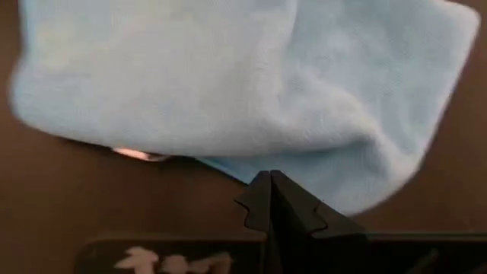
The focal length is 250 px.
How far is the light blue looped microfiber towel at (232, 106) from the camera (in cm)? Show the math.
True size ≈ 24.6 cm
Opposite edges: (14, 106), (444, 106)
Apparent size = 444 − 14 = 430 px
Depth = focal length × true size ÷ apparent size = 250 × 24.6 ÷ 430 = 14.3 cm
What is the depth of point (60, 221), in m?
0.132
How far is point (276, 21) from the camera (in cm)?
14.5
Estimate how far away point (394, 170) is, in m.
0.130
